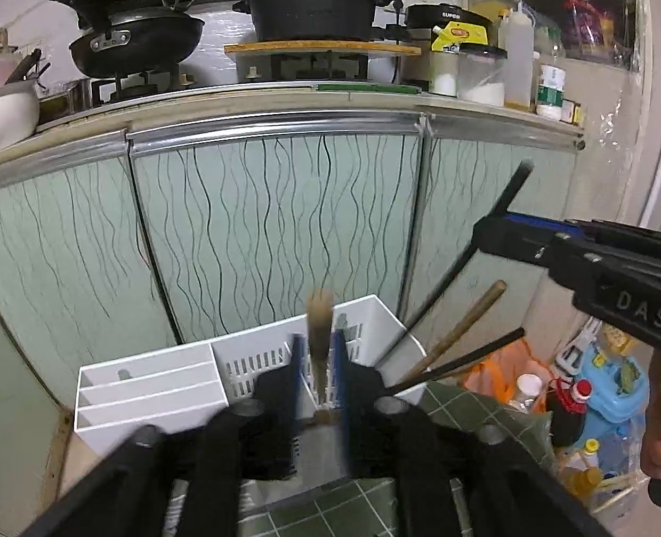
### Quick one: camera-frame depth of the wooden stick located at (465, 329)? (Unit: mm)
174

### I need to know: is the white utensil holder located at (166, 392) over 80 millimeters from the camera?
yes

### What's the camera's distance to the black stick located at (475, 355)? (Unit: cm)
18.6

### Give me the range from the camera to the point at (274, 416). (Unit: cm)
7.7

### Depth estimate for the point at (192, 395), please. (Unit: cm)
17.4

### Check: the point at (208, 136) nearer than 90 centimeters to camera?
yes

